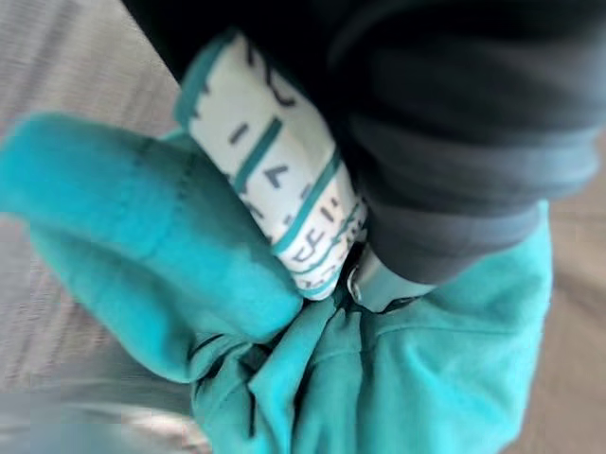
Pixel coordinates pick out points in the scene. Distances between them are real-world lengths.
Euclidean the spot at pixel (219, 218)–the spot at pixel (548, 55) - 7.1 cm
3D distance between the white printed label @ (276, 180) and the spot at pixel (220, 253) - 2.8 cm
the green cloth @ (426, 379) camera range - 8.9 cm
